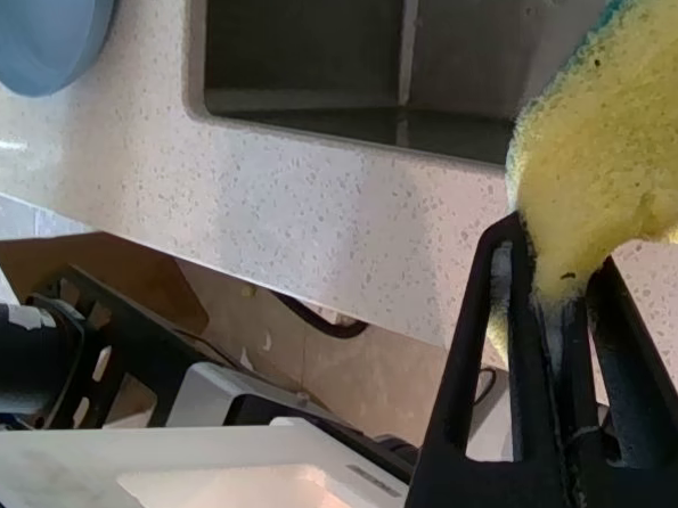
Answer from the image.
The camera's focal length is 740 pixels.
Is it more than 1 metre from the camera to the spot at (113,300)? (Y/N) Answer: N
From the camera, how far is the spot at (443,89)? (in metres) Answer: 0.632 metres or so.
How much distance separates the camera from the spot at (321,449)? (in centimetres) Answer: Roughly 47.5 centimetres.
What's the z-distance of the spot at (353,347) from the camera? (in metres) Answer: Roughly 1.646 metres.
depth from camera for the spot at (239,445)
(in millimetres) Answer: Roughly 430 millimetres from the viewpoint.
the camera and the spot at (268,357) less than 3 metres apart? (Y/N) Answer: Y
